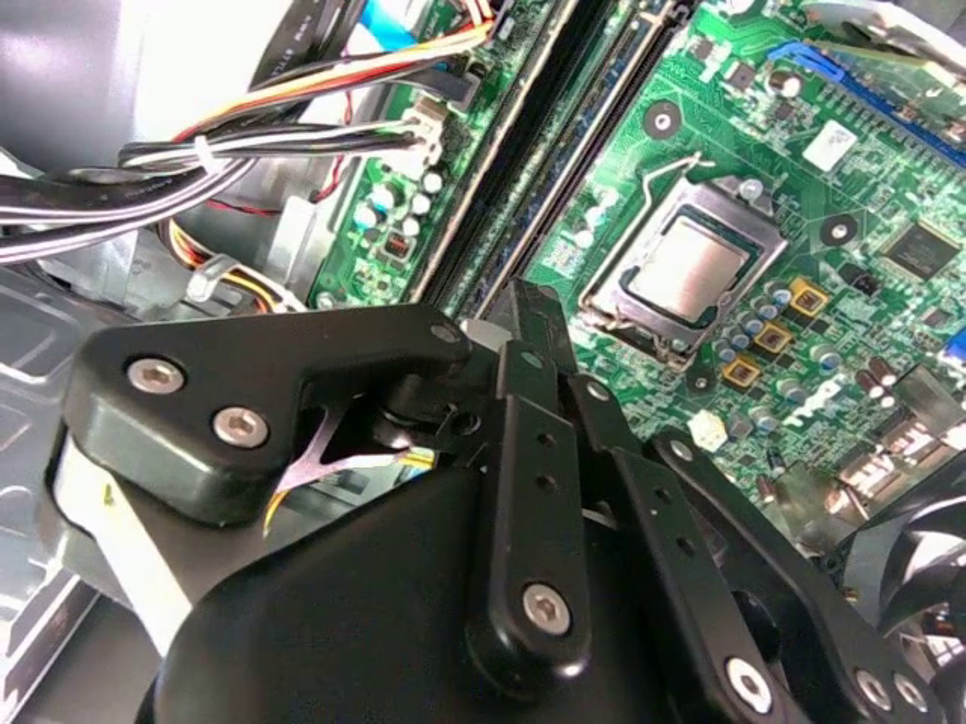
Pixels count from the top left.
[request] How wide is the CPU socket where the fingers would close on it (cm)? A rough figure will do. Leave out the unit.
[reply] 7
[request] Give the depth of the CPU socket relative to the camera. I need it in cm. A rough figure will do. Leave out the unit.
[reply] 21
